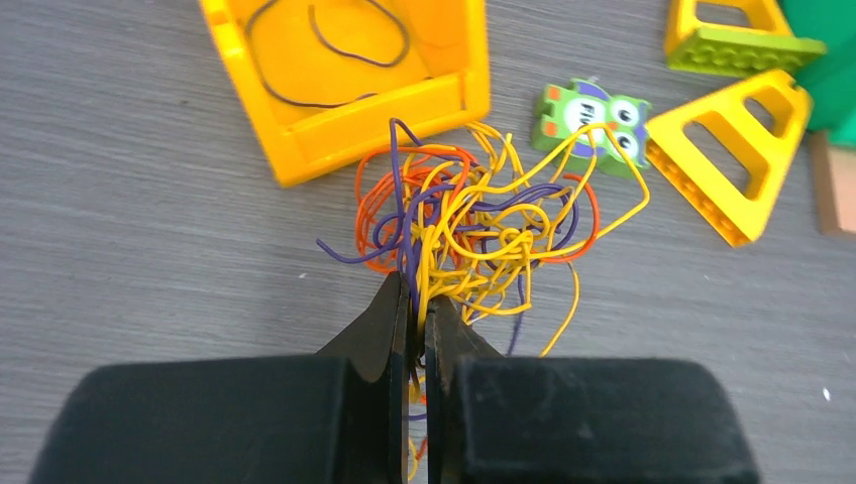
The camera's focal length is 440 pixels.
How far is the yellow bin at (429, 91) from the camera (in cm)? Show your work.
Actual size ≈ 12.3 cm
Edge pixels: (237, 93), (489, 93)
Size in pixels = 489 - 237 = 252 px
Distance = focal length · actual size / size in pixels = 440 · 12.3 / 252 = 21.5 cm
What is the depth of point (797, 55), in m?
0.296
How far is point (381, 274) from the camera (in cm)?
23.5
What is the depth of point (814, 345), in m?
0.264
